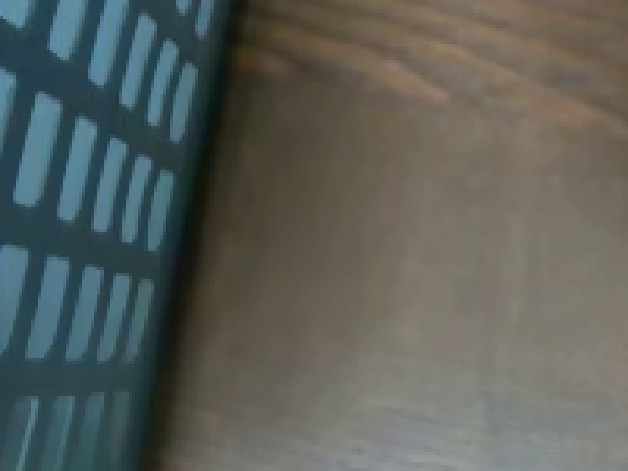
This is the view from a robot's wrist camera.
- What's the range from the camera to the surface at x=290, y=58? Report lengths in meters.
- 0.407 m
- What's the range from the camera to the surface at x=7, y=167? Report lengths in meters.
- 0.250 m
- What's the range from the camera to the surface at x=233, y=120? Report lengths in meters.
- 0.409 m
